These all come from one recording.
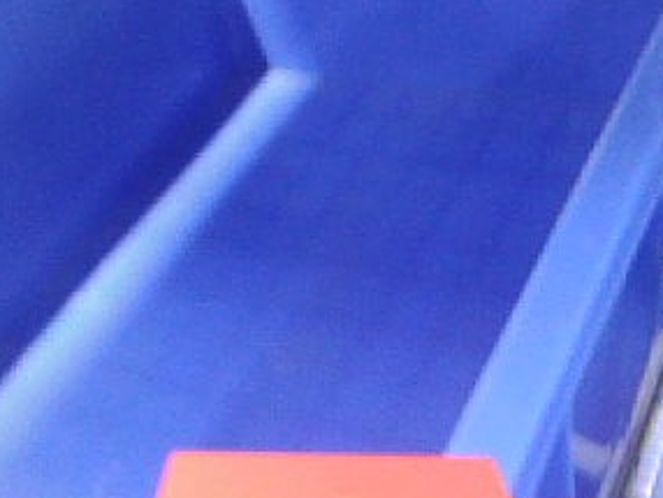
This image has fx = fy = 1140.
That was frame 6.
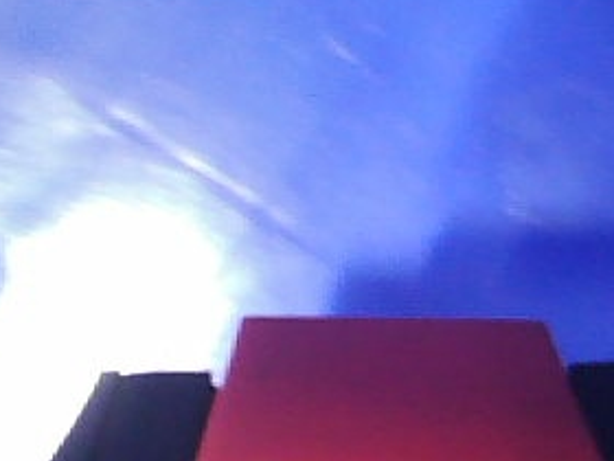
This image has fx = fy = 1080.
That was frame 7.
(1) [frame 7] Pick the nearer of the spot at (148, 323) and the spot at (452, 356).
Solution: spot at (452, 356)
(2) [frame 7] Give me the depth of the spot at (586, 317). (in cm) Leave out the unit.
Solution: 18.1
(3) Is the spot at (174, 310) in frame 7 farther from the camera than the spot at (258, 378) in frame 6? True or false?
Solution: False
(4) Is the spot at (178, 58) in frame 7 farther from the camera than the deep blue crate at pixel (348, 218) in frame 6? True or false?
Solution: False
